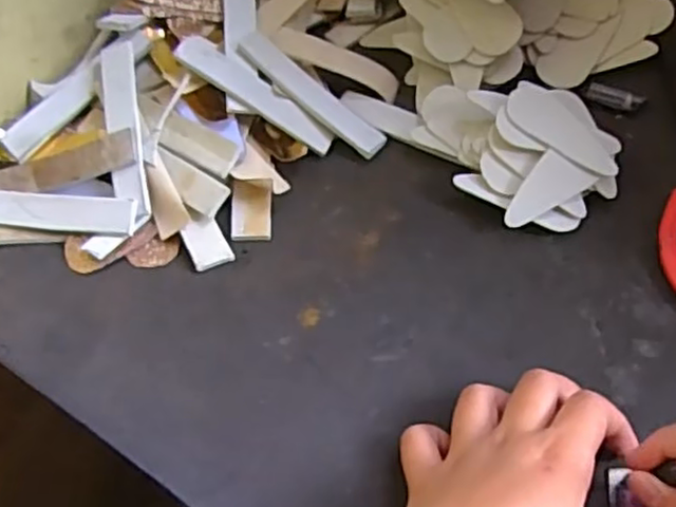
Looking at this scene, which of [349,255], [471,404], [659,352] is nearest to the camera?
[471,404]

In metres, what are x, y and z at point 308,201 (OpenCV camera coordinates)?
(-0.017, -0.031, 0.411)

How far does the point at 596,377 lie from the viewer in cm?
34.6

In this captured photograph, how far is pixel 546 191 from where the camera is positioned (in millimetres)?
384

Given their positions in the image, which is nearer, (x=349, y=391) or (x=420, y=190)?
(x=349, y=391)

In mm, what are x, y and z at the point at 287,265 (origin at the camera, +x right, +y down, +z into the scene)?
(-28, 7, 387)

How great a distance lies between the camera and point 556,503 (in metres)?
0.26

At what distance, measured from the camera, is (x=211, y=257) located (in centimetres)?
38.9

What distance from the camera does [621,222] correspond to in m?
0.39

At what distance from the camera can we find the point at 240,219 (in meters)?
0.40

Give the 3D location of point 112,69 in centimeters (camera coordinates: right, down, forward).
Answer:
(-13.3, -10.9, 41.5)

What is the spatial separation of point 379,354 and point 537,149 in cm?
14.4

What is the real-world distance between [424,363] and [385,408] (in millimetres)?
30

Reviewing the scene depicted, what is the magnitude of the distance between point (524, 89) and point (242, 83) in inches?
6.55

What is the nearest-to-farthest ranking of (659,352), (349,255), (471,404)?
(471,404) → (659,352) → (349,255)

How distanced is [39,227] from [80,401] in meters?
0.12

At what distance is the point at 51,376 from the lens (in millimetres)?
349

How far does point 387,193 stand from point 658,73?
0.628 feet

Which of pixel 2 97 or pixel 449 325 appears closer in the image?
pixel 449 325

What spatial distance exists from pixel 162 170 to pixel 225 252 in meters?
0.06

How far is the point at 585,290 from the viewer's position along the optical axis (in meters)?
0.37

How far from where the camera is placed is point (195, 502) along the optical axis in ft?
1.03

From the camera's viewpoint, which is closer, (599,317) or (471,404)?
(471,404)
